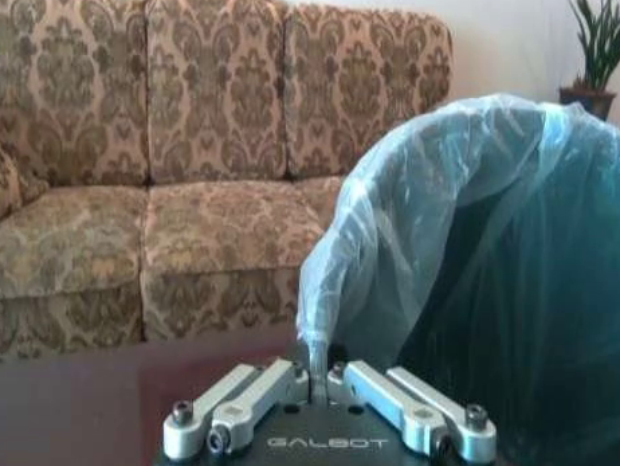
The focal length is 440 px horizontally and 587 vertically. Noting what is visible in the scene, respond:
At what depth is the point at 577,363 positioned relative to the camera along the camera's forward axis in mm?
319

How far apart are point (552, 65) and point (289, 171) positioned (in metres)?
1.706

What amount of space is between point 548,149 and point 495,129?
35 mm

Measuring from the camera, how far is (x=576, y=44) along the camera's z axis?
8.239 feet

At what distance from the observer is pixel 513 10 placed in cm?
231.6

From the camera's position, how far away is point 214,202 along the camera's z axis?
56.32 inches

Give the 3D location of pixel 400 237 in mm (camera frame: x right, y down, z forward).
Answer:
(56, 1, 275)

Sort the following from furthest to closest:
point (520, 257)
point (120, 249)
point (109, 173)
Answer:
1. point (109, 173)
2. point (120, 249)
3. point (520, 257)

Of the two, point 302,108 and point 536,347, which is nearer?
point 536,347

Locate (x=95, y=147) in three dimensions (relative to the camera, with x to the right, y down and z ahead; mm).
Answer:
(-763, -230, 1510)

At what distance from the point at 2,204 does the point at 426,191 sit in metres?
1.327

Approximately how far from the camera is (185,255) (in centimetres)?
114.0

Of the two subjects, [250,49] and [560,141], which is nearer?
[560,141]

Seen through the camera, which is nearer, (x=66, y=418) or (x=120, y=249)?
(x=66, y=418)

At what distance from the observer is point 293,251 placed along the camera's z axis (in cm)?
121.4

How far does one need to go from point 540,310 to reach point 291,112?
4.871 feet

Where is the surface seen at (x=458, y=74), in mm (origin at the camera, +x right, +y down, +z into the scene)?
(776, -627, 2304)

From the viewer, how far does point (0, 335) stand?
99.9 centimetres

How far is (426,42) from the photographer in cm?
185.7

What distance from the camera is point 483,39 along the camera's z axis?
230.4 cm

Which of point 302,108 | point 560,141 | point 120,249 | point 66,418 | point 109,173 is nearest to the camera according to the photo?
point 560,141

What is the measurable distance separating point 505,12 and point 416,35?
30.60 inches

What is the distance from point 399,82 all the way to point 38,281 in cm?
142.2
